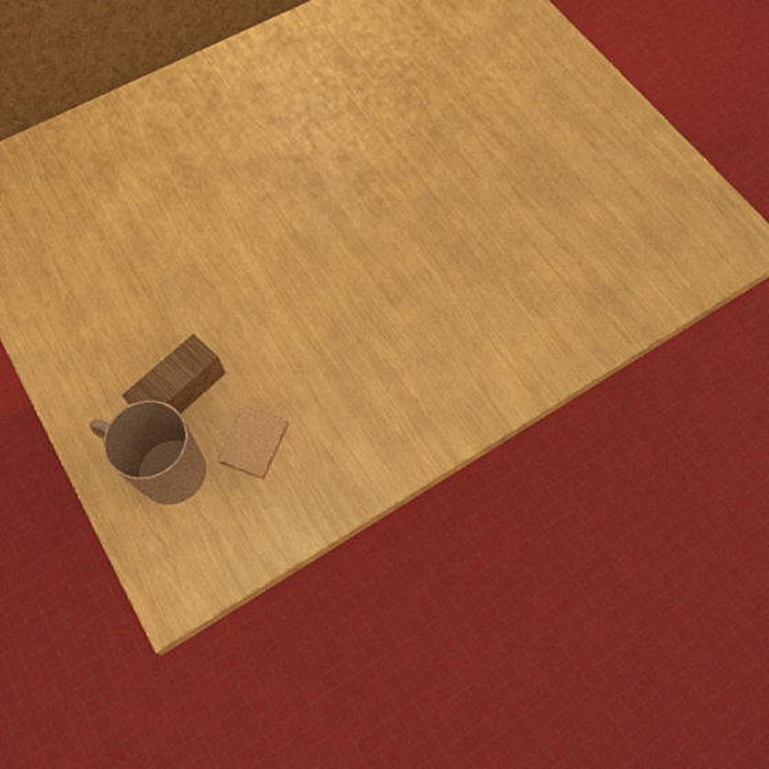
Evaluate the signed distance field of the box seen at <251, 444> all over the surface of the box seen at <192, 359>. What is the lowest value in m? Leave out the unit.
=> 0.055
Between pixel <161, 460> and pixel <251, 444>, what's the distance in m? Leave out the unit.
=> 0.112
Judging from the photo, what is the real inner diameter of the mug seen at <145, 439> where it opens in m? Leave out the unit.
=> 0.085
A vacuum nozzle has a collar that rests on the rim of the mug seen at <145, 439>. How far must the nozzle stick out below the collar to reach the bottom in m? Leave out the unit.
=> 0.114
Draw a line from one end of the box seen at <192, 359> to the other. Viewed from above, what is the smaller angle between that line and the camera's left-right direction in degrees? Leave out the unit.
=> 47
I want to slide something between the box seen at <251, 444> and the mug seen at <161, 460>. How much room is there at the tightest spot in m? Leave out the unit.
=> 0.016
